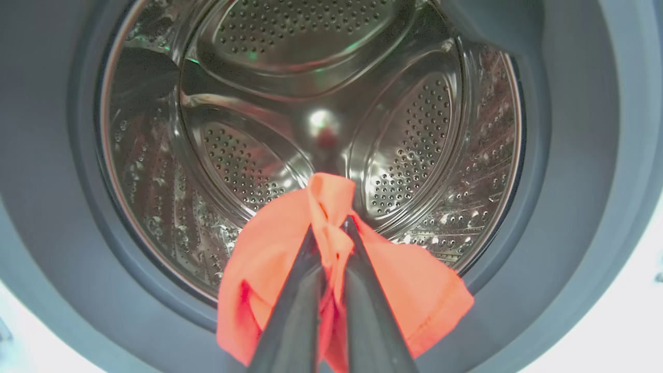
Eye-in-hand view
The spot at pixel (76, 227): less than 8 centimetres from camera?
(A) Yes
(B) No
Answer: B
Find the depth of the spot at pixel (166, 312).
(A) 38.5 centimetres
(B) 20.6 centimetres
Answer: B
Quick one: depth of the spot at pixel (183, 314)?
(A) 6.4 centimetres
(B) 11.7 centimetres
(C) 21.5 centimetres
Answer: C
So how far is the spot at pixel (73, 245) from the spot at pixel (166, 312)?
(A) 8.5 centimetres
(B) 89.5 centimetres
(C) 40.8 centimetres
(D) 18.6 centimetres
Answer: A
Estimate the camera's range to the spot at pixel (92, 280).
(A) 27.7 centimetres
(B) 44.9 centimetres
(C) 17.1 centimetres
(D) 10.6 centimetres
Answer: C
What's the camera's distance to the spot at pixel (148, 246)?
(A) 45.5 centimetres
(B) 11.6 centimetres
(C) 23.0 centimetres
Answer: C
